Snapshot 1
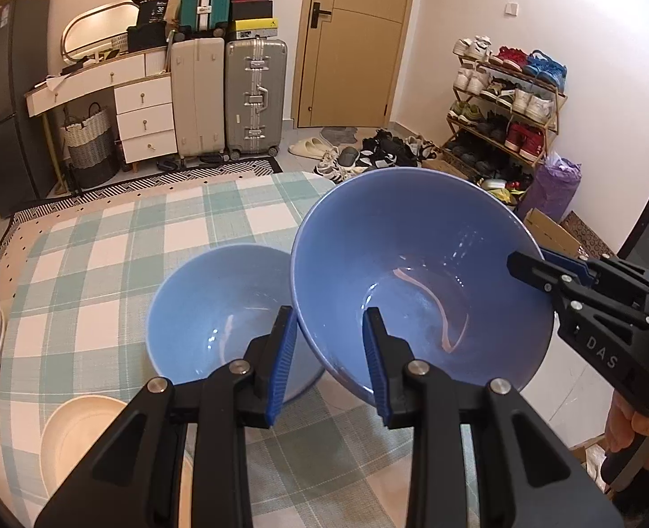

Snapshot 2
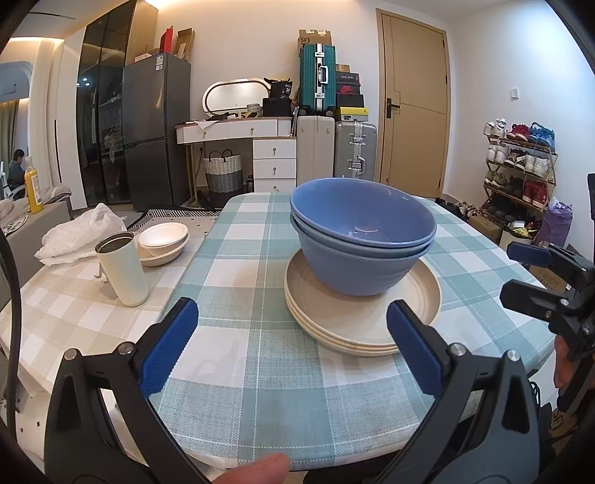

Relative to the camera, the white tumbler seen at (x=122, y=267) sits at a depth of 36.9 centimetres.
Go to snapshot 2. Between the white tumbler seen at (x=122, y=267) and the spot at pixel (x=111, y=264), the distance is 2.7 centimetres.
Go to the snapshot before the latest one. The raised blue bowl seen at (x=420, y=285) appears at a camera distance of 23.2 centimetres.
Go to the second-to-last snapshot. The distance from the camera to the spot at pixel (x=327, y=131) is 249.9 centimetres.
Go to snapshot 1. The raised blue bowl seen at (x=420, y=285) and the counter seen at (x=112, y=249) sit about 55.6 centimetres from each other.
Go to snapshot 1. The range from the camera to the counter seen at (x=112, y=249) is 43.9 centimetres.
